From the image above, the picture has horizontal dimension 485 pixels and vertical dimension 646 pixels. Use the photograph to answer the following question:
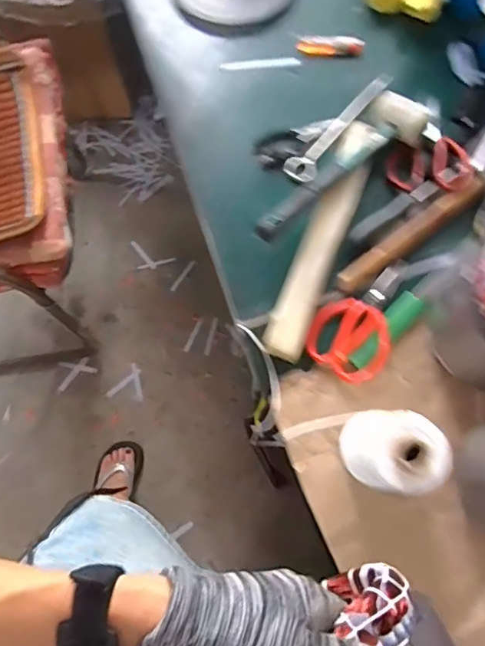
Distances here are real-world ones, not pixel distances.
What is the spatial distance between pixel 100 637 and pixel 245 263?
460mm

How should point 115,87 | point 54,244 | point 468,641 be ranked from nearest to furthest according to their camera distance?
point 468,641, point 54,244, point 115,87

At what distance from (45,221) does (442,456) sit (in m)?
0.750

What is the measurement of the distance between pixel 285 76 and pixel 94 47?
2.428 ft

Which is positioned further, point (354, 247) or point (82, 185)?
point (82, 185)

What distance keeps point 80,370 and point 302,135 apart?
35.78 inches

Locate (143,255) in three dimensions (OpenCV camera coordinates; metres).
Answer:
(-0.281, -0.191, 1.431)

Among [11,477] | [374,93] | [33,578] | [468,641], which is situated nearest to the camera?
[33,578]

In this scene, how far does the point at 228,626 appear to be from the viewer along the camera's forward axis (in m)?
0.277

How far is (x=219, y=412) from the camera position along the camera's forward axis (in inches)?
50.72

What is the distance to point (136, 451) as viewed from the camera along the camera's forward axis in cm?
127.0

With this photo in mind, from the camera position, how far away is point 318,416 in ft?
1.892

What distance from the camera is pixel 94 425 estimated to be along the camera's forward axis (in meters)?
1.306

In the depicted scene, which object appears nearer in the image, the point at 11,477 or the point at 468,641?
the point at 468,641

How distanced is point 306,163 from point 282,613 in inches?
21.89

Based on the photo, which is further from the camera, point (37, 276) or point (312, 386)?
point (37, 276)

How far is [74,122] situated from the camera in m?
1.500

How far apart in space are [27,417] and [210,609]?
3.836 ft

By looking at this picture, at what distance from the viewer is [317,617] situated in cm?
30.9

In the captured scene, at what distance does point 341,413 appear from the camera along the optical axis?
57.8cm

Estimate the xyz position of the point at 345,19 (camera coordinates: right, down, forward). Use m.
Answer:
(0.157, -0.462, 0.770)

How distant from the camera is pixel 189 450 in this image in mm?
1271

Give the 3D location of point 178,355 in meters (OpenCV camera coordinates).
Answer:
(-0.172, 0.089, 1.358)
